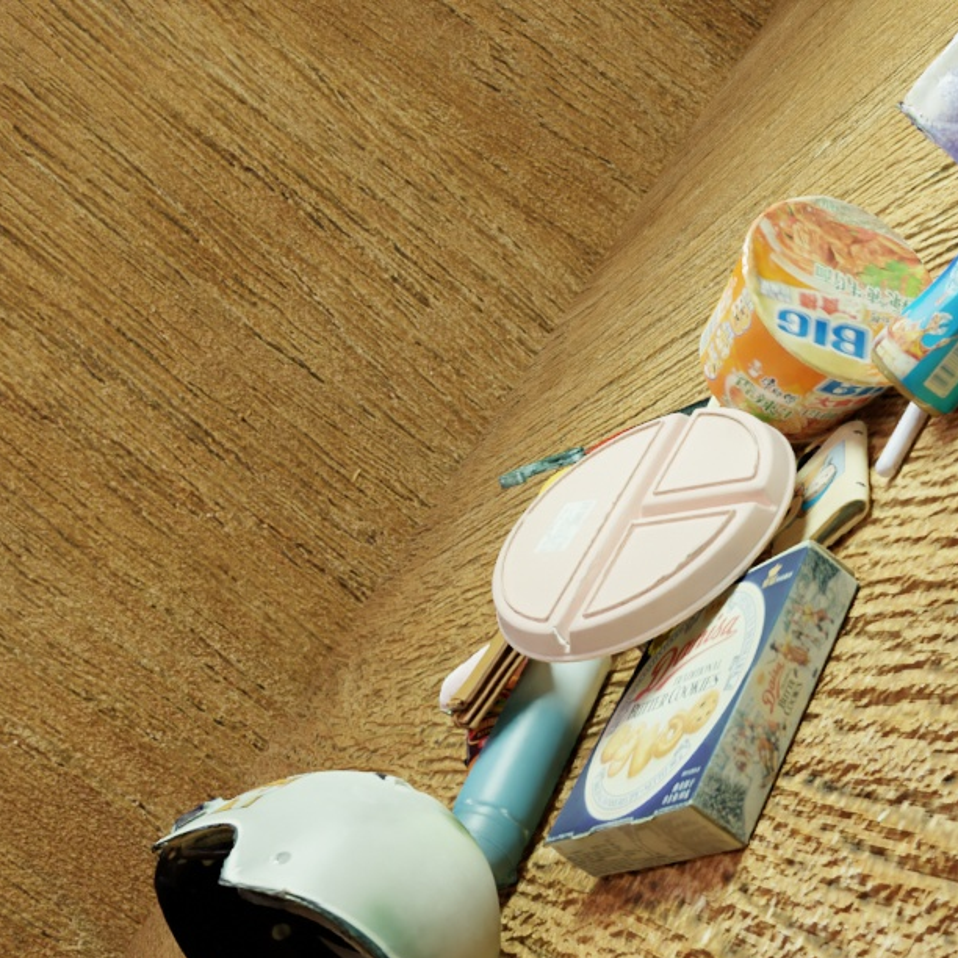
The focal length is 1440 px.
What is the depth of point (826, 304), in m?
0.946
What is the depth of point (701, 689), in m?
0.831
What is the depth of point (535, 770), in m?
1.048
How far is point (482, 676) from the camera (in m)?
1.105
